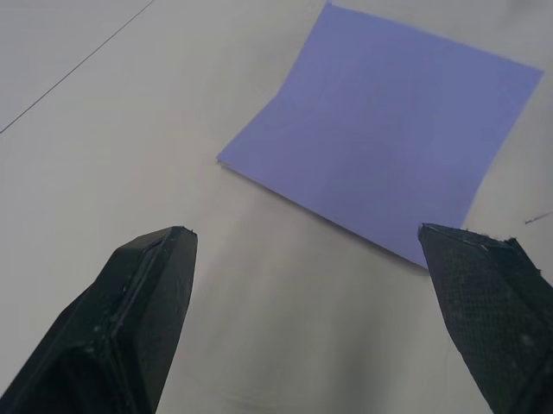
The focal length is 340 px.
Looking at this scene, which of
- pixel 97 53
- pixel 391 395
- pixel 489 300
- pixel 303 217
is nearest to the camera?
pixel 489 300

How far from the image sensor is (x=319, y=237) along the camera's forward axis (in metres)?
0.181

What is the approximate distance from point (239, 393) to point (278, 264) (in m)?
0.062

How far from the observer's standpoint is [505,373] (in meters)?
0.063

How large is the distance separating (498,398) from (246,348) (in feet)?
0.355

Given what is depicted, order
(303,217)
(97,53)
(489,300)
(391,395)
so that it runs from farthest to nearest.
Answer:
(97,53), (303,217), (391,395), (489,300)

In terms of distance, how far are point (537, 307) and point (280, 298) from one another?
12.0 cm

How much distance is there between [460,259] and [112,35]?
0.345 meters

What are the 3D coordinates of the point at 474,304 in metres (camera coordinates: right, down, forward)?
(0.042, 0.021, 0.071)

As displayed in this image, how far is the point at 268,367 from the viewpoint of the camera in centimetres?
14.8

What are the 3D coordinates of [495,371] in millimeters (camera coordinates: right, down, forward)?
(43, 32, 65)

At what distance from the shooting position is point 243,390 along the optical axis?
142 mm

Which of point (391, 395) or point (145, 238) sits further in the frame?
point (391, 395)

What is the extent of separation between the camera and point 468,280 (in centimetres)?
7.4

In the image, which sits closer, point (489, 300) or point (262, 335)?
point (489, 300)

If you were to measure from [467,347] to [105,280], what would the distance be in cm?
7.7

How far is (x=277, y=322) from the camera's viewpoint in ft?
0.524

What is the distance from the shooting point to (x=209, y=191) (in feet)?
0.667

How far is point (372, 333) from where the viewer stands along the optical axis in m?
0.149

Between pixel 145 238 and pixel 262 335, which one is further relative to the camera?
pixel 262 335

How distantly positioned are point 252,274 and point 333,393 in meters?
0.066

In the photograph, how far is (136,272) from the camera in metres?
0.065

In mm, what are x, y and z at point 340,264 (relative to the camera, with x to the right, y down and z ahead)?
(32, 29, 172)
